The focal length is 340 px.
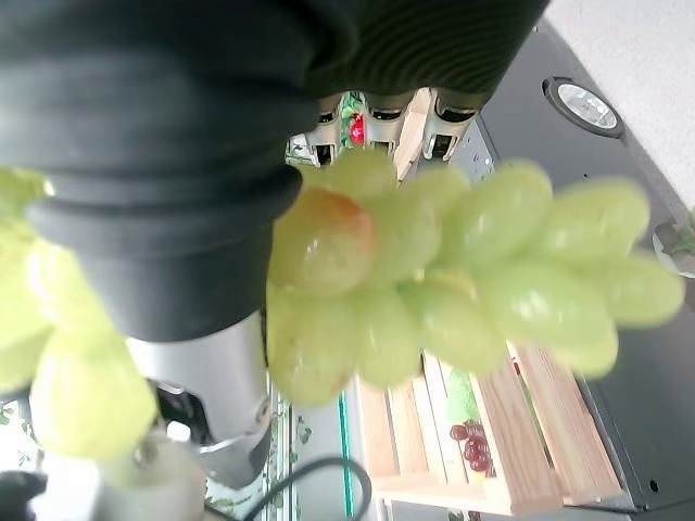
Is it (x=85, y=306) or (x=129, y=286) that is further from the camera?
(x=85, y=306)

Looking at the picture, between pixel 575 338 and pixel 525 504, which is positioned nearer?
pixel 575 338

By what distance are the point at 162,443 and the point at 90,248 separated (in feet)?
0.34

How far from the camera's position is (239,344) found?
0.07 m

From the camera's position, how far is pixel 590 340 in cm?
9.8

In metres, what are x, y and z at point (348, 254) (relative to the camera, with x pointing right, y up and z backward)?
(0.004, 0.006, -0.085)

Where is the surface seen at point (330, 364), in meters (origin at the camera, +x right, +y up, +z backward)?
(0.000, -0.024, -0.092)

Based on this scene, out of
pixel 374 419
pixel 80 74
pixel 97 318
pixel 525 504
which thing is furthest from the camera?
pixel 374 419

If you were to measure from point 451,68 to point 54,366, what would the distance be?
12.4 cm

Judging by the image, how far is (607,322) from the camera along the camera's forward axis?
9.8cm

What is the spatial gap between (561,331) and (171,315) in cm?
10.2

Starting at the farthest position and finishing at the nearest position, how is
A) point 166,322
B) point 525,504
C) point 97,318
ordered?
point 525,504 → point 97,318 → point 166,322

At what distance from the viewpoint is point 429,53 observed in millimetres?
83

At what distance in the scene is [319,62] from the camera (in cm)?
6.2

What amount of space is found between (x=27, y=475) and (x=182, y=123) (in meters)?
0.24

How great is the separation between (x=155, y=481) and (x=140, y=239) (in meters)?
0.16

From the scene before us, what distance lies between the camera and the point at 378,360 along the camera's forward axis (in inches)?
3.89

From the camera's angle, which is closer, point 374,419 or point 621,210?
point 621,210

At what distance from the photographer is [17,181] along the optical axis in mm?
90

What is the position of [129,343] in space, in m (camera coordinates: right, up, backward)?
(-0.040, -0.013, -0.068)

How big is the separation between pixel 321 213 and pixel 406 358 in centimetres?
5.0

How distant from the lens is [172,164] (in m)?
0.05

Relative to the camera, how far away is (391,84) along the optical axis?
95 mm
